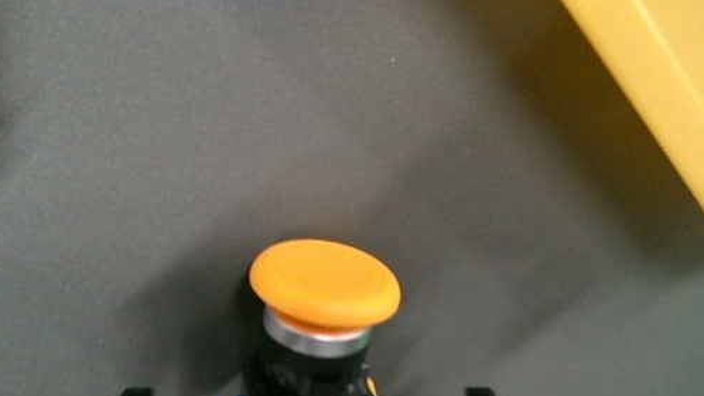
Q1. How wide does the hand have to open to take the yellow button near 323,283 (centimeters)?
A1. roughly 3.8 centimeters

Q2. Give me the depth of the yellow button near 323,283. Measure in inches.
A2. roughly 5.4 inches

